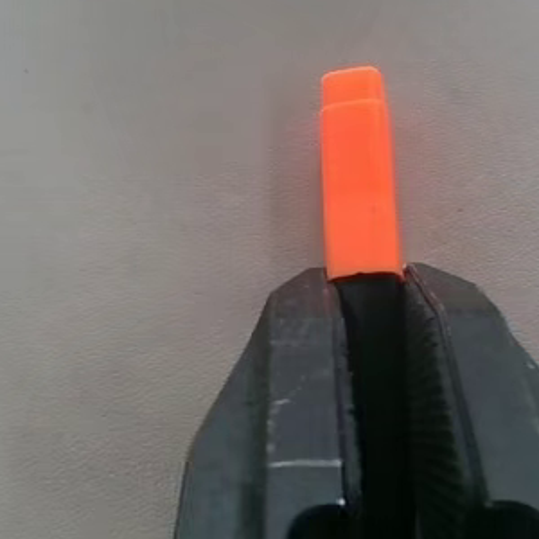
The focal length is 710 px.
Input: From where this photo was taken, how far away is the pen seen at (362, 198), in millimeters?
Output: 96 mm
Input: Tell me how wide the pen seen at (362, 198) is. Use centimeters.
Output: 1.0 cm
